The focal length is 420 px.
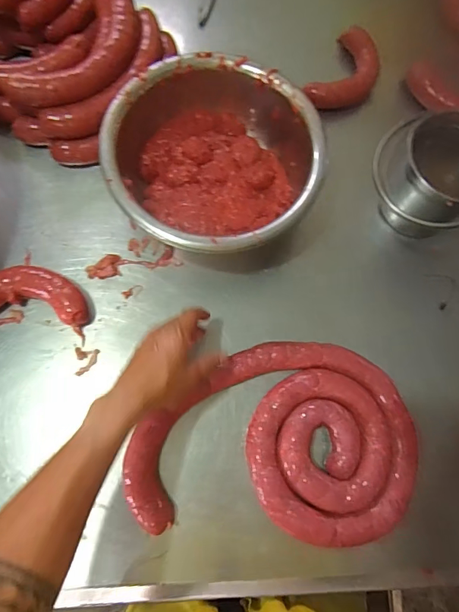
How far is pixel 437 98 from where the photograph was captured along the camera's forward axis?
65.7cm

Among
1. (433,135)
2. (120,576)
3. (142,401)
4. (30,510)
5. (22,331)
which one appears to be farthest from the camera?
(433,135)

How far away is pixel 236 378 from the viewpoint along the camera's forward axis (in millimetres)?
549

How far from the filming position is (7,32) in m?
0.654

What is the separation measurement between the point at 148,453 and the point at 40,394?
0.168 metres

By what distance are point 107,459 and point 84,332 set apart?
0.818 feet

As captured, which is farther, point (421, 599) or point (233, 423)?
point (421, 599)

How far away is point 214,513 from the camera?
557 mm

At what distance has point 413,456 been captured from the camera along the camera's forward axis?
1.770 feet

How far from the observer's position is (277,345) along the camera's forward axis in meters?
0.563

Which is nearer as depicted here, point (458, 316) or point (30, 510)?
point (30, 510)

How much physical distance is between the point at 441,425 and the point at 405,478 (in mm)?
148

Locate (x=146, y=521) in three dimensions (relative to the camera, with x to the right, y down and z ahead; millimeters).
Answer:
(-97, 253, 493)

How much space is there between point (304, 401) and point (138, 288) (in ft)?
0.912

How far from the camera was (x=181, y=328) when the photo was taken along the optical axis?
46.4 cm

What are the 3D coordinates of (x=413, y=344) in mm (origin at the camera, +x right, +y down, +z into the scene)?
(287, 61, 657)

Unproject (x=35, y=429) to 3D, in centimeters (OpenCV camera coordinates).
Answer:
(-24.9, 15.9, 54.0)

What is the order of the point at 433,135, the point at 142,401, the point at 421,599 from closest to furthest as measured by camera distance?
the point at 142,401 → the point at 433,135 → the point at 421,599

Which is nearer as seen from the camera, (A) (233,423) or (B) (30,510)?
(B) (30,510)

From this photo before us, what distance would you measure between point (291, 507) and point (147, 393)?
23.8 cm

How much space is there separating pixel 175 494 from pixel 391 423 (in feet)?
0.956

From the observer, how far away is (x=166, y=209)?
0.596 m

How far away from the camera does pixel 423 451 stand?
655 mm
